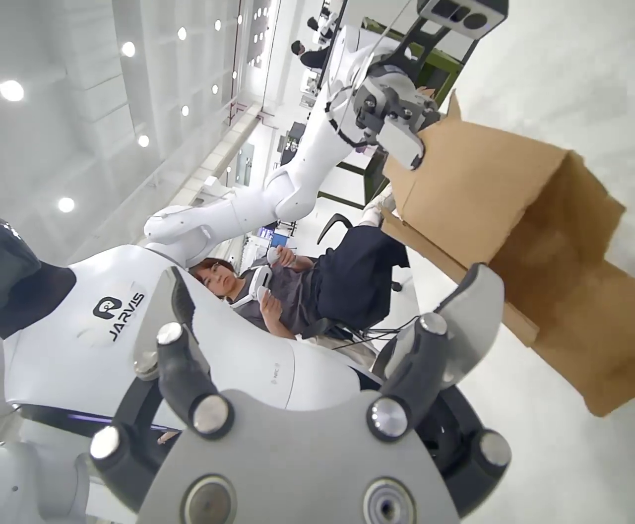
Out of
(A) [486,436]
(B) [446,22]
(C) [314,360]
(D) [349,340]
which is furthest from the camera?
(D) [349,340]

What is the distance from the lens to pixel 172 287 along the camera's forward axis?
9.9 cm

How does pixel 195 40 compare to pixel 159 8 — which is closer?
pixel 159 8

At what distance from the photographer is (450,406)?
6.6 cm

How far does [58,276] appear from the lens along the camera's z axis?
0.355 metres

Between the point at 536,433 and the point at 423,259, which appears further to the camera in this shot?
the point at 423,259

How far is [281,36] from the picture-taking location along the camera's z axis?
542.7cm

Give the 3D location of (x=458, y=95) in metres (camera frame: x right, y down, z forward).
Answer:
(0.284, -0.298, 0.415)

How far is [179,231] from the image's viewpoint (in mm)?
506

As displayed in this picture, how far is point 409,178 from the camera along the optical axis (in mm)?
188

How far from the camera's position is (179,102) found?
508.2 centimetres

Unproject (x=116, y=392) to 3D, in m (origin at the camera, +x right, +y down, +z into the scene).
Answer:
(-0.255, 0.185, 0.303)

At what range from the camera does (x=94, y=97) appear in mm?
3496

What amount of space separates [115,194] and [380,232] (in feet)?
17.729

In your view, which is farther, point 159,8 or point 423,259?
point 159,8

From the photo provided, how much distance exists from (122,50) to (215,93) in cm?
270.0

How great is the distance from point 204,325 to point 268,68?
7.529m

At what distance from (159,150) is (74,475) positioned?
6.138 meters

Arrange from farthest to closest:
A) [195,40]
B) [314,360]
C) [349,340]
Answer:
[195,40], [349,340], [314,360]

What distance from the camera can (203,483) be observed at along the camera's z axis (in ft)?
0.158

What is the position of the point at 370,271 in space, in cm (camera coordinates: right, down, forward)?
(18.0, 5.1, 68.2)

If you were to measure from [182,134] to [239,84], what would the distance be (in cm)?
235.7

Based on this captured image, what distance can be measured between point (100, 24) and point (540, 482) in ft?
19.145
